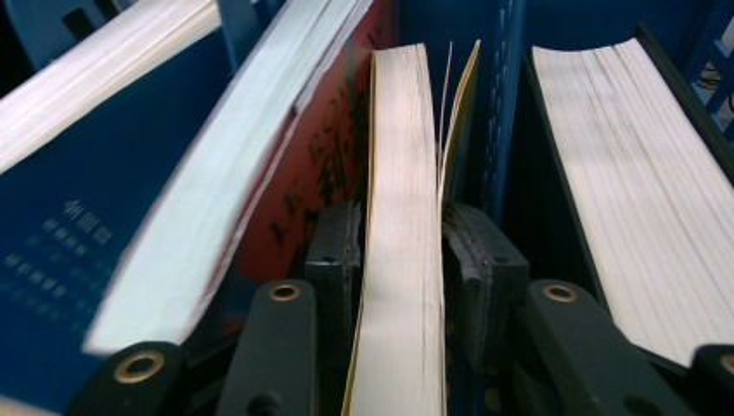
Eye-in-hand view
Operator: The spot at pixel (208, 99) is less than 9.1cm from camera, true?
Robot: no
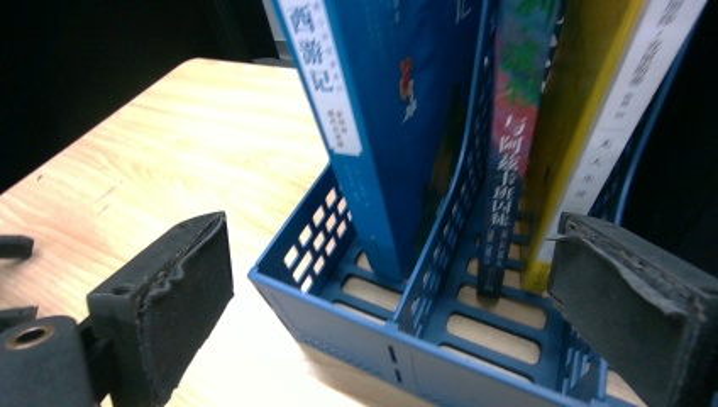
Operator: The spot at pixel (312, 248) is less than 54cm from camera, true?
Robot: yes
